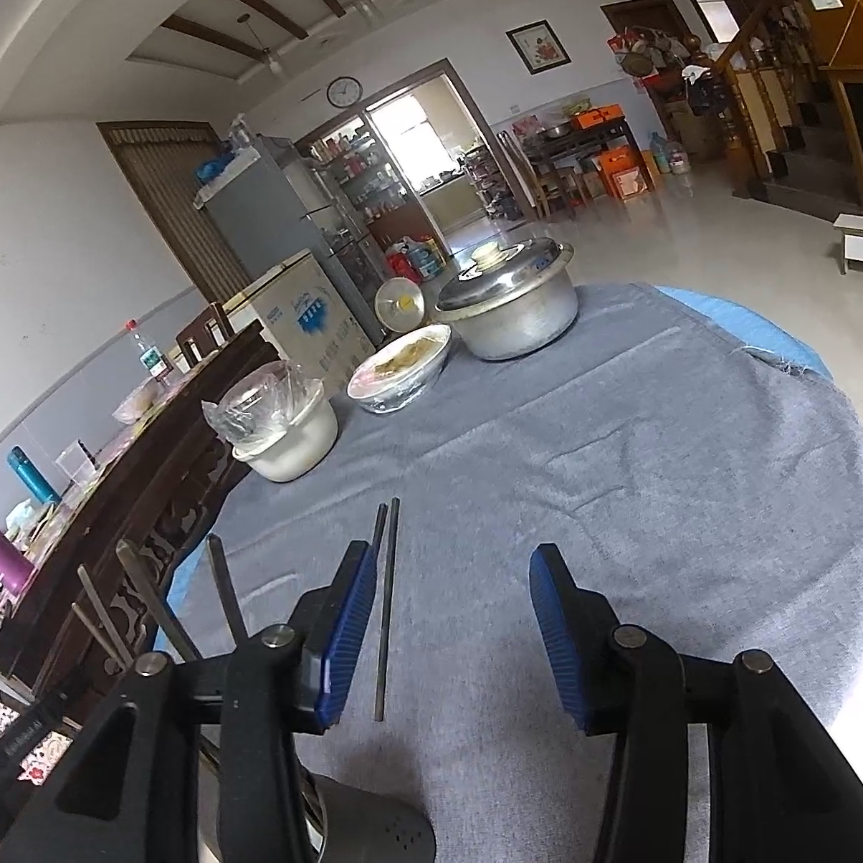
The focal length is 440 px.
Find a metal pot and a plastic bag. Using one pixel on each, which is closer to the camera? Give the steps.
Metal pot: pixel (514, 301), depth: about 52.5 cm
Plastic bag: pixel (259, 408), depth: about 58.6 cm
Comparison: 52.5 < 58.6
Answer: metal pot
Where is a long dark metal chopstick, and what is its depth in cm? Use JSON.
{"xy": [395, 505], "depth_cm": 46.2}
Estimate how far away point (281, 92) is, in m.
3.335
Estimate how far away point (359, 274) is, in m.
3.142
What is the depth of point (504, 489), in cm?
40.2
